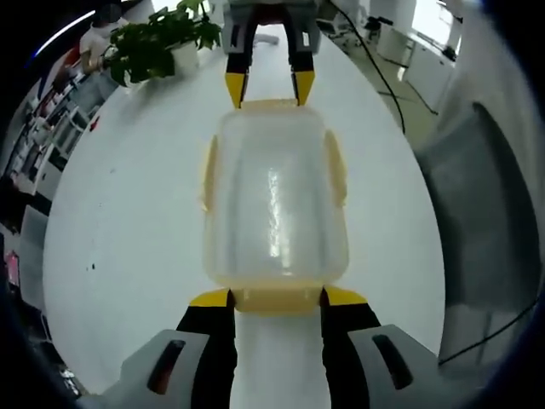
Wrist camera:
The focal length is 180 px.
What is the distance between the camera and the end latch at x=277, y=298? 10.2 cm
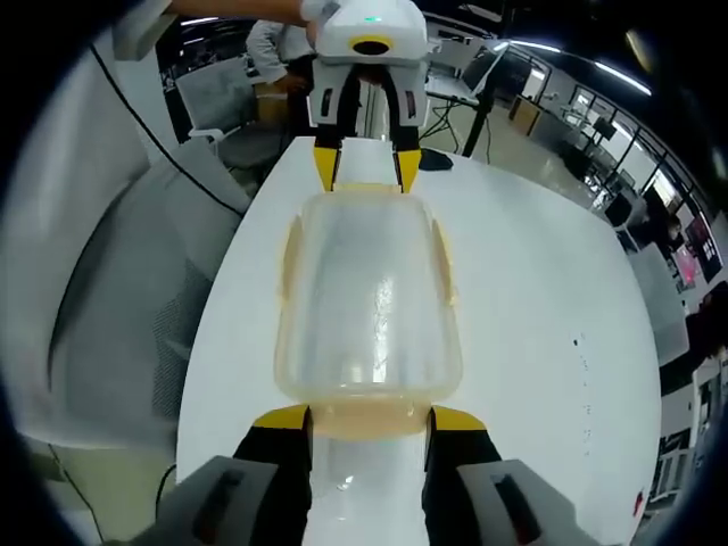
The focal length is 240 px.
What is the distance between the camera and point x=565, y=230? 44.7 cm
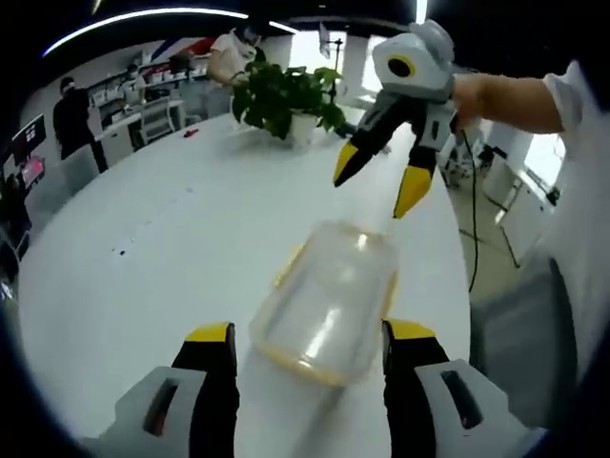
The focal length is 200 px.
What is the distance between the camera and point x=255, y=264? 28.2 cm
